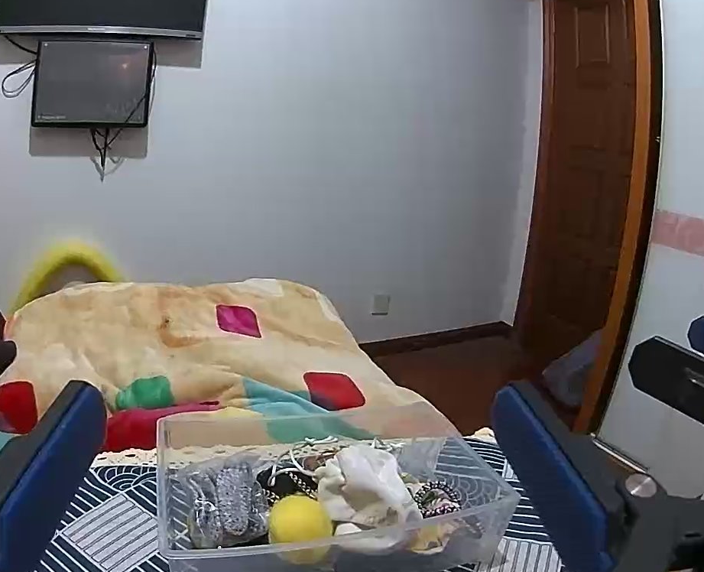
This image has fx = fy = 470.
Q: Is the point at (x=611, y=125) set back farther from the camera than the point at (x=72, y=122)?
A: yes
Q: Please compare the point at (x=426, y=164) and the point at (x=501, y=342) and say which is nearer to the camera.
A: the point at (x=426, y=164)
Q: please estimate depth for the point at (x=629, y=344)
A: ~1.28 meters
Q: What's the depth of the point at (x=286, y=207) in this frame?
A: ~1.74 meters
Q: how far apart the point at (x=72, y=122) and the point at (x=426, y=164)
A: ~1.44 meters
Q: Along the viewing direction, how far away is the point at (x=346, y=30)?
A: ~1.64 meters
